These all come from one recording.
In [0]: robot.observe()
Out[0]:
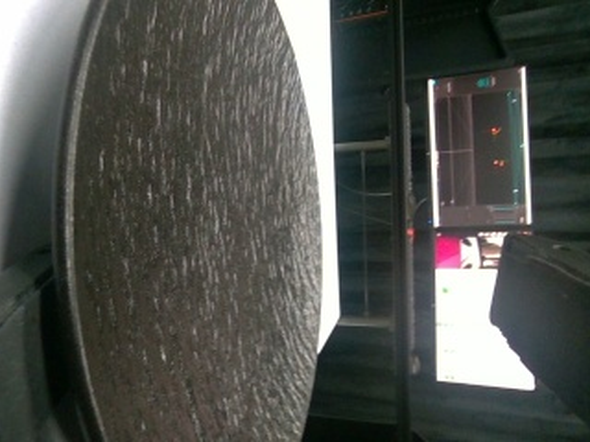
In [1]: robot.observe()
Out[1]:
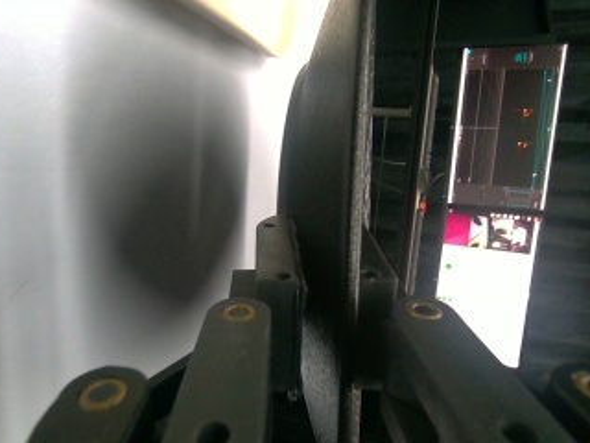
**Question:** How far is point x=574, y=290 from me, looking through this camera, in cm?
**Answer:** 196.6 centimetres

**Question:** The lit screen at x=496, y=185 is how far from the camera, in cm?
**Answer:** 163.5 centimetres

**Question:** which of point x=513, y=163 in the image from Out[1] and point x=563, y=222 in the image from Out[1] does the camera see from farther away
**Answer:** Point x=563, y=222 in the image from Out[1]

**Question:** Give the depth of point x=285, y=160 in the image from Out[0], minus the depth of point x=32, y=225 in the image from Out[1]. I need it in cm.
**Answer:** 9.9 centimetres

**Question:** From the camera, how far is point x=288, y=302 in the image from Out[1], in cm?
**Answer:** 8.2 centimetres

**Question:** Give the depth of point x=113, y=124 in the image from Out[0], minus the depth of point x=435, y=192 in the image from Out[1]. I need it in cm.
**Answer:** -162.4 centimetres

